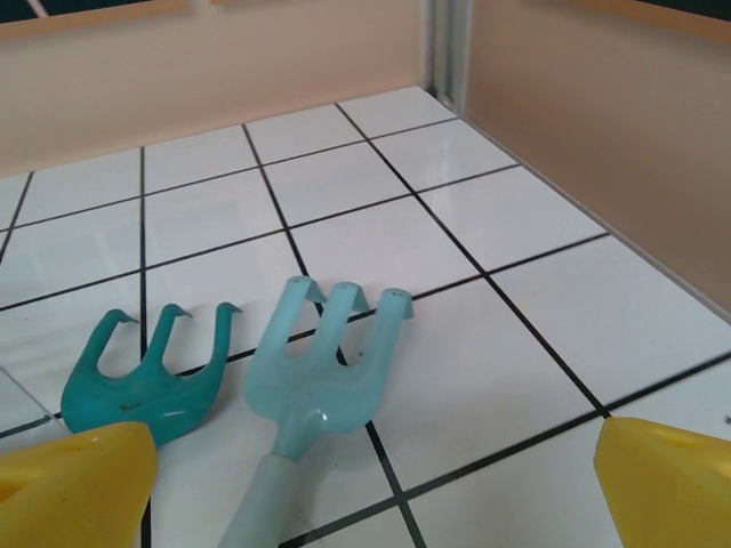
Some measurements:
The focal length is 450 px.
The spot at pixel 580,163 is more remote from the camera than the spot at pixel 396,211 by 2.1 inches.
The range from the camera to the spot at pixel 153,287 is 11.3 inches.
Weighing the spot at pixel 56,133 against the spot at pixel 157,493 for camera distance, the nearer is the spot at pixel 157,493.
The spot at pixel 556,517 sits 6.8 inches from the camera.
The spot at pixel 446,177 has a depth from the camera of 13.9 inches.
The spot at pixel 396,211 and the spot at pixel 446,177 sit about 2.3 inches from each other.
